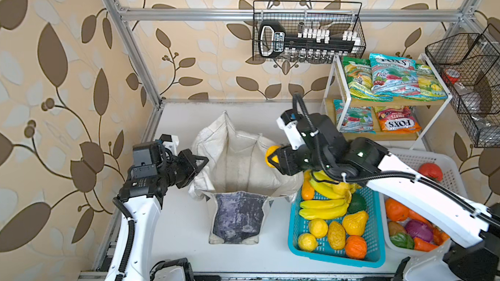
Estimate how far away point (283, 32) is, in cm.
82.8
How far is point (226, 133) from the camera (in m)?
0.850
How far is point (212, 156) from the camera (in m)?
0.858
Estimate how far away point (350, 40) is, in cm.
84.4
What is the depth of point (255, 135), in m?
0.786
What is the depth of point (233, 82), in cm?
119.3
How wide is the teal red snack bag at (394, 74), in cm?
13.3
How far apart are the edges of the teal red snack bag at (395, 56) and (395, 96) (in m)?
0.146
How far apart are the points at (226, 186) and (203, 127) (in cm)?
26.7
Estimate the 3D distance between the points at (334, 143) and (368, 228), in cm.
43.8
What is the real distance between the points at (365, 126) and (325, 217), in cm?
32.5
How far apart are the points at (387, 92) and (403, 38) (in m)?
0.411
